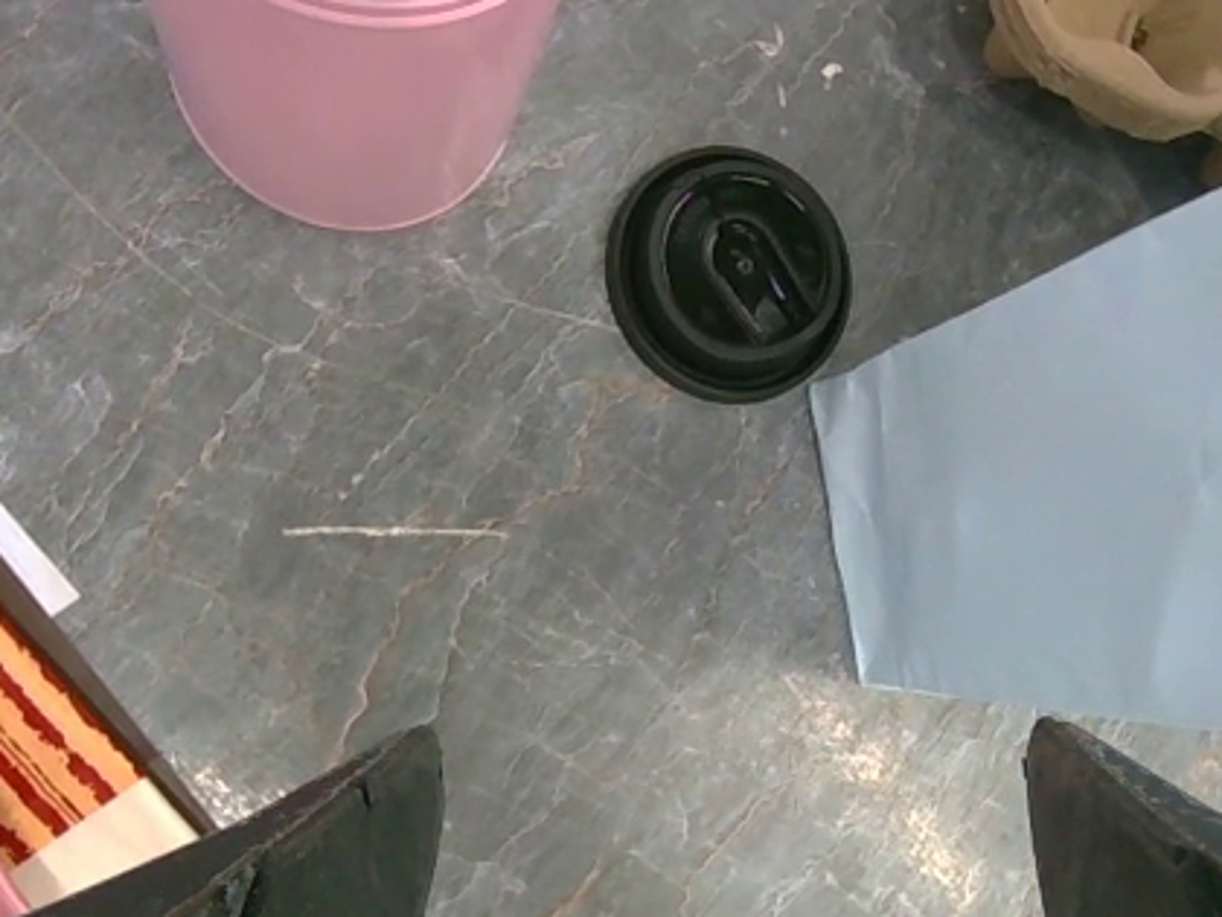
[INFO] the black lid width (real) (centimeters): 8.8
